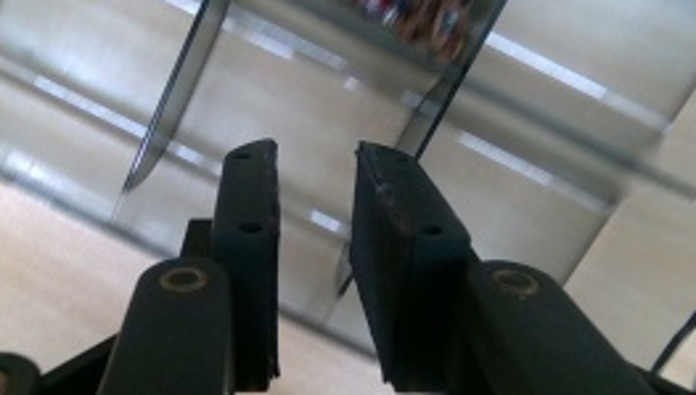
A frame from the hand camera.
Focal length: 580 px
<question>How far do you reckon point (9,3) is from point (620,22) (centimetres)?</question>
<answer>16.3 centimetres</answer>
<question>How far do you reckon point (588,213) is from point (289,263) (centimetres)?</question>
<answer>8.4 centimetres</answer>
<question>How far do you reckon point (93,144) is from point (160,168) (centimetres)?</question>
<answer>2.1 centimetres</answer>
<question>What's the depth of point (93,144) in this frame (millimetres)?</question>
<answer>158 millimetres</answer>
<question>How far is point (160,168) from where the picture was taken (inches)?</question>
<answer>6.3 inches</answer>
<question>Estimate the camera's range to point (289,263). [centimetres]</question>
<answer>17.0 centimetres</answer>
